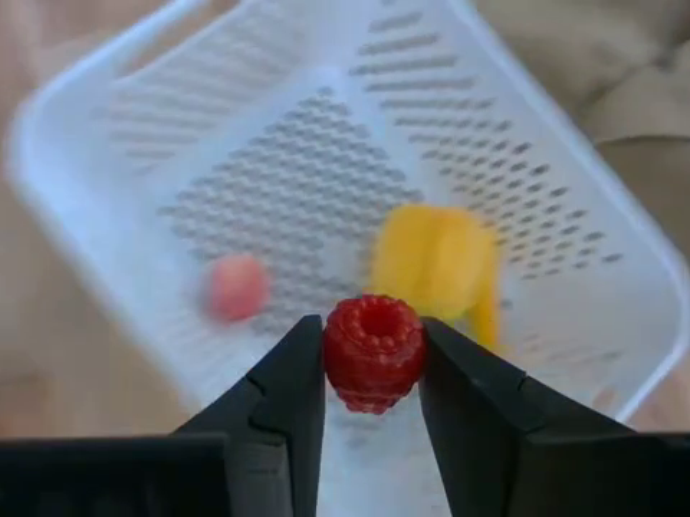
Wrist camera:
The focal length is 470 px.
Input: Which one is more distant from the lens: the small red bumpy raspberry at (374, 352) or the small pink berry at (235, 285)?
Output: the small pink berry
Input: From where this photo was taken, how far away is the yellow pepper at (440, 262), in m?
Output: approximately 0.192 meters
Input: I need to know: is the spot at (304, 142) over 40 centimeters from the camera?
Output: nope
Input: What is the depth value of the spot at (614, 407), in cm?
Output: approximately 17.6 centimeters
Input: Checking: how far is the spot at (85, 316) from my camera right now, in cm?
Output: approximately 21.0 centimeters
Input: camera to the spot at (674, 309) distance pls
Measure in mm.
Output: approximately 170 millimeters
